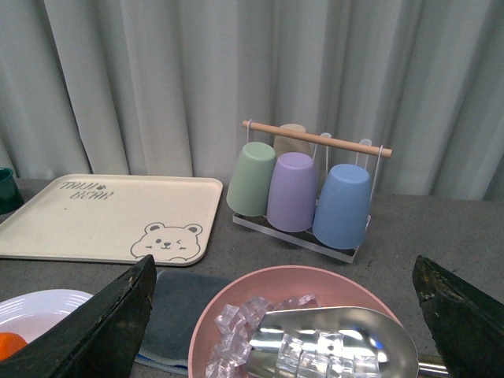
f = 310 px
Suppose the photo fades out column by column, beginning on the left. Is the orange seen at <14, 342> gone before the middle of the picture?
Yes.
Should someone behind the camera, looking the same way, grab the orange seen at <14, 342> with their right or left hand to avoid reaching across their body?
Left.
